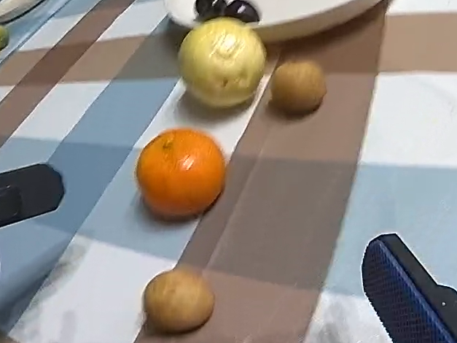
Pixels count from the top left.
Prompt: If you index the photo as a matrix with rows counted from the top, does the yellowish fruit located at (221, 56) sit in an earlier row than the small brown fruit located at (176, 300)? Return JSON.
Response: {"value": "yes"}

Prompt: If a background remover erased everything farther away than the nearer of the small brown fruit located at (176, 300) and the yellowish fruit located at (221, 56), would the small brown fruit located at (176, 300) be erased? Return JSON.
Response: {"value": "no"}

Prompt: In a depth image where larger numbers mean farther from the camera, which would have the larger value, the yellowish fruit located at (221, 56) or the small brown fruit located at (176, 300)? Return JSON.
Response: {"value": "the yellowish fruit"}

Prompt: Which would take more copies to span the length of a table: the small brown fruit located at (176, 300) or the yellowish fruit located at (221, 56)? Return JSON.
Response: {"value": "the small brown fruit"}

Prompt: In a Cartesian frame with y pointing up over the image, would subtracting the y of the small brown fruit located at (176, 300) from the y of the yellowish fruit located at (221, 56) give a negative or positive number? Return JSON.
Response: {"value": "positive"}

